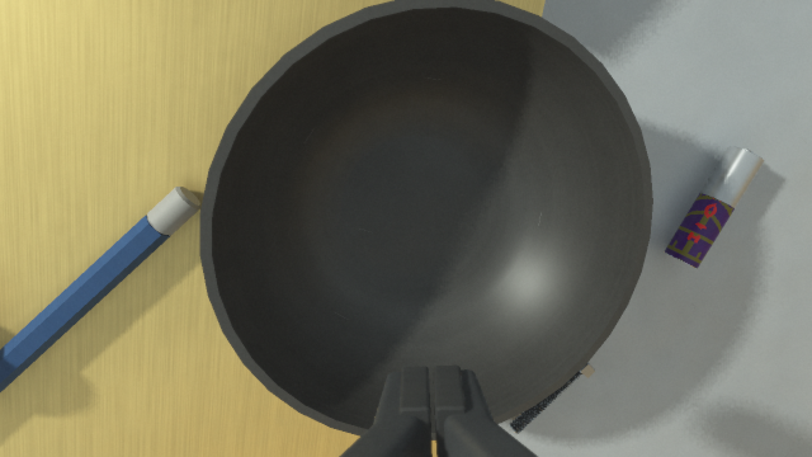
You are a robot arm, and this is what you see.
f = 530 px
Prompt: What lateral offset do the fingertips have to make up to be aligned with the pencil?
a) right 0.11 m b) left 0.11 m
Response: b

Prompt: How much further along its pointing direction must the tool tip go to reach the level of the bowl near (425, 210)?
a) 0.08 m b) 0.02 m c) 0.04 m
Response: a

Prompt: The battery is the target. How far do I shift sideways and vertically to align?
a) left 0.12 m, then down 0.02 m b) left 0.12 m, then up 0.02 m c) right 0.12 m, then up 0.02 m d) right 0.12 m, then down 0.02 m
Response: c

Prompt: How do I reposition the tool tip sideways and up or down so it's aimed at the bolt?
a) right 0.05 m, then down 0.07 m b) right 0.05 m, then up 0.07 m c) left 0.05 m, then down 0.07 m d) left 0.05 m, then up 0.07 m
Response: a

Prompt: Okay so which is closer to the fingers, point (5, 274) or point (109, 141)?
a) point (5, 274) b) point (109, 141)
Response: b

